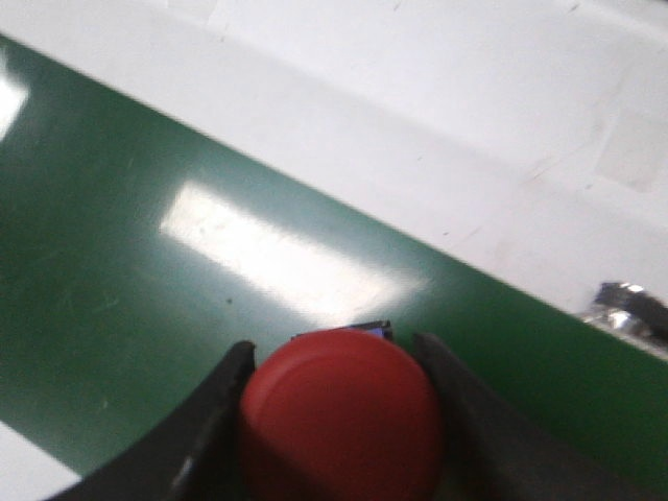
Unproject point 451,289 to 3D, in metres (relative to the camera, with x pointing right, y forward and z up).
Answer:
(0.048, 0.204, -0.020)

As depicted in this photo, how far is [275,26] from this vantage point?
318 mm

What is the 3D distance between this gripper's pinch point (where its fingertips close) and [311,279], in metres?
0.098

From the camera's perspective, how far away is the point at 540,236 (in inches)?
10.82

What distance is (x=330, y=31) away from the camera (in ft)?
1.027

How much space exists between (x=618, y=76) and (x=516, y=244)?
0.365 ft

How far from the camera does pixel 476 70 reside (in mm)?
298

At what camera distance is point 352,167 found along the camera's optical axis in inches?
11.59

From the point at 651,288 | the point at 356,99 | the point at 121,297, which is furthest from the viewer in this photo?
the point at 356,99

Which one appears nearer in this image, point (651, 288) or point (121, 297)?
point (121, 297)

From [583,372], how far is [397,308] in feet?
0.238

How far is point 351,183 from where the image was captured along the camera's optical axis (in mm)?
293

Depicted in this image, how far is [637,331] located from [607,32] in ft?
0.573

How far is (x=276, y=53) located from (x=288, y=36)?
0.045 ft

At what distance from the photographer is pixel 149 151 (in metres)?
0.232

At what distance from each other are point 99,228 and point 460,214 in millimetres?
182

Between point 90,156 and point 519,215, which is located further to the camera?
point 519,215

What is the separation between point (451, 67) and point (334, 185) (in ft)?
0.318

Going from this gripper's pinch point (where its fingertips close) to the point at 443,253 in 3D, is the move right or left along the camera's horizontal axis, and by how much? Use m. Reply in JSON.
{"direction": "right", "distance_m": 0.042}

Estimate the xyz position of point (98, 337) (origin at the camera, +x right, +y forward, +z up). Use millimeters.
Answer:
(-98, 219, -42)

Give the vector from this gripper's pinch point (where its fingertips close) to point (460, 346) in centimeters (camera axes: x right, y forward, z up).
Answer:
(4.8, 8.4, -1.0)

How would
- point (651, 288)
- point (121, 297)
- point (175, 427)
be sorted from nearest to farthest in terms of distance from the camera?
point (175, 427)
point (121, 297)
point (651, 288)

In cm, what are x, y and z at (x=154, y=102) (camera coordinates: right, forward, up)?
(-10.8, 31.6, 8.3)

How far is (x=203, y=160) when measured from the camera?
228mm

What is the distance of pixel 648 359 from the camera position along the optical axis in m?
0.192

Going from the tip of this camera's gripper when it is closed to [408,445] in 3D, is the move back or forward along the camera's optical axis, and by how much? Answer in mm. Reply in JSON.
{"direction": "back", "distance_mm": 31}

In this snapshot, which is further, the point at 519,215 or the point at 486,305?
the point at 519,215
